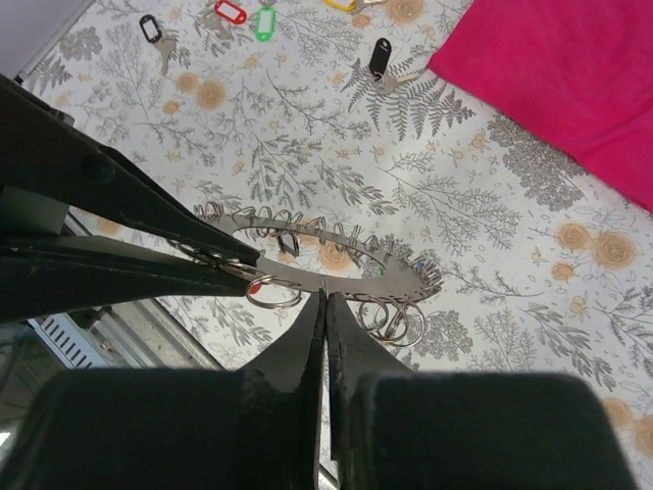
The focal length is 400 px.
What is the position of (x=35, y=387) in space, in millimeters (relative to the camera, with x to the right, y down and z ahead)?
(-359, 168, 481)

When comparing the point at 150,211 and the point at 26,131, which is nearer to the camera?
the point at 26,131

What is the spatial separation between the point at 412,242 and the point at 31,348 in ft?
1.591

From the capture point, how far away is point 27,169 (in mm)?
92

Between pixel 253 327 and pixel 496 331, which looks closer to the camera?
pixel 496 331

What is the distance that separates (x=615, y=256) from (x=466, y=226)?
151 millimetres

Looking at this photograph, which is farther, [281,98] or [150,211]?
[281,98]

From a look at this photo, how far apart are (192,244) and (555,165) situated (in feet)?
1.375

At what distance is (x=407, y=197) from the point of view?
44.9 cm

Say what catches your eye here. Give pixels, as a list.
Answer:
- keyring (317, 233)

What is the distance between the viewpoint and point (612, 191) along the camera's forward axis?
1.366 ft

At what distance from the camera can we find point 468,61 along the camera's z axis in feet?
1.468

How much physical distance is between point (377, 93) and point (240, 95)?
0.561ft

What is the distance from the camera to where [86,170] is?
0.107 m

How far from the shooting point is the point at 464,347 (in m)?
0.415

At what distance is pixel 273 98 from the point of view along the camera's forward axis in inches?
19.40

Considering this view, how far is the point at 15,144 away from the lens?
3.46 inches

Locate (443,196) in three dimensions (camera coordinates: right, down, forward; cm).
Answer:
(12.5, -5.9, 44.3)
